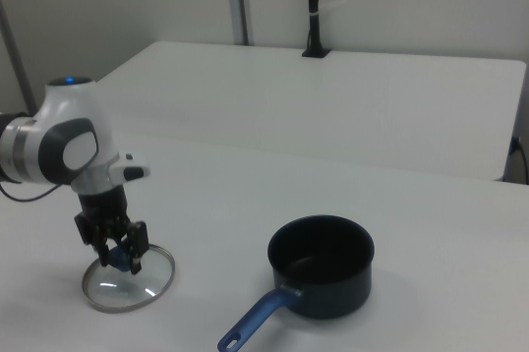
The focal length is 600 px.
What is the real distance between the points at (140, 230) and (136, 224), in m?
0.012
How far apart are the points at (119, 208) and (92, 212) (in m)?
0.043
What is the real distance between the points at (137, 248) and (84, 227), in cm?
11.8
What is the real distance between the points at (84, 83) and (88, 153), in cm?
10.7
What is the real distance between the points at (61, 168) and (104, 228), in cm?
21.1
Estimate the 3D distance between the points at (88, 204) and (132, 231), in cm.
8.5
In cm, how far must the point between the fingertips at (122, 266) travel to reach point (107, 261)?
3.4
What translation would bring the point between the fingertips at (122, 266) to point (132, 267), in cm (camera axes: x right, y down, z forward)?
2.3, -0.3, -3.3
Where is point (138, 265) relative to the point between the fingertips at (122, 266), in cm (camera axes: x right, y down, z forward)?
3.4, -0.7, -3.5
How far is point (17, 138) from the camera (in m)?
0.836
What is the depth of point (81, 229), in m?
1.057
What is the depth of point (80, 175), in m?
0.934
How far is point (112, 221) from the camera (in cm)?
100.1
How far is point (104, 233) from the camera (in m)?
1.029
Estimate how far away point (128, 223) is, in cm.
99.7
